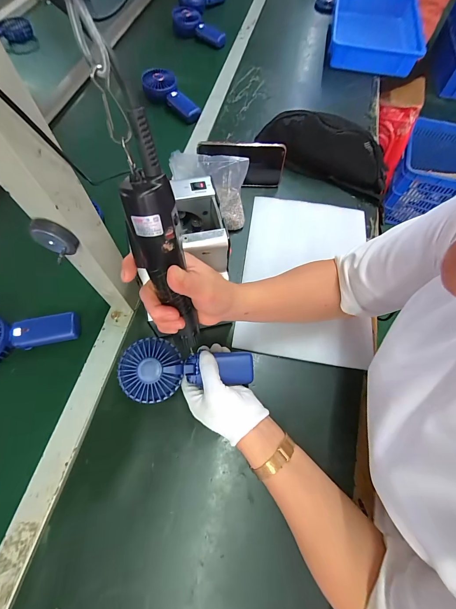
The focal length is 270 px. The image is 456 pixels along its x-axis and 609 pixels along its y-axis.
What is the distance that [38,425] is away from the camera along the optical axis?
0.54m

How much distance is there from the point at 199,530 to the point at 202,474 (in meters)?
0.06

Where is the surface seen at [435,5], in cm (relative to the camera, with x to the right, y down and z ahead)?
(81.3, -117.0, 105.8)

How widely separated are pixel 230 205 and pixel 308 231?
0.23 metres

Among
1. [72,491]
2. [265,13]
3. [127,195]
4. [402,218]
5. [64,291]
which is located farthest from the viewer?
[402,218]

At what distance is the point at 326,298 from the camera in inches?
14.99

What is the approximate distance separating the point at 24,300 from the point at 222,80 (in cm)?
73.4

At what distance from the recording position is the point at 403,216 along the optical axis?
1.32m

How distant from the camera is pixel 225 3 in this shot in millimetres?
910

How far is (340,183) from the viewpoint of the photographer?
574 millimetres

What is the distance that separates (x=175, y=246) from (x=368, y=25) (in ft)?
3.56

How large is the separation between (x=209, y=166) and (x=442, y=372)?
419 mm

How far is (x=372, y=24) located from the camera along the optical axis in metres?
0.81

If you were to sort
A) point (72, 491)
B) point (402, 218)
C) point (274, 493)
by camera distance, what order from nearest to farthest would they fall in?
point (274, 493) < point (72, 491) < point (402, 218)

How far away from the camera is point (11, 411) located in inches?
20.99

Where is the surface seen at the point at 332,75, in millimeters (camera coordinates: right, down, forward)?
(295, -647, 760)

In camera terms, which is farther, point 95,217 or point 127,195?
point 95,217

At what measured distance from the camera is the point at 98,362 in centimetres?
41.2

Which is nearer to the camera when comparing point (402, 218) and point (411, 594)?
point (411, 594)

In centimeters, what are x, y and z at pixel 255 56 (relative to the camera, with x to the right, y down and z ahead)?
(7.9, -70.3, 76.1)

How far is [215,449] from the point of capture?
374 mm

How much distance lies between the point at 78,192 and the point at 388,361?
1.124 feet
